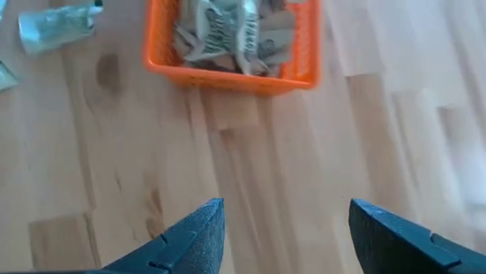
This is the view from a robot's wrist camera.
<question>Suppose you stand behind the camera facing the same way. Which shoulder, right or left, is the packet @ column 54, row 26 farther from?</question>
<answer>right</answer>
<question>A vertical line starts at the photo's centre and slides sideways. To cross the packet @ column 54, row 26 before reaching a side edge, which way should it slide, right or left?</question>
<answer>left</answer>
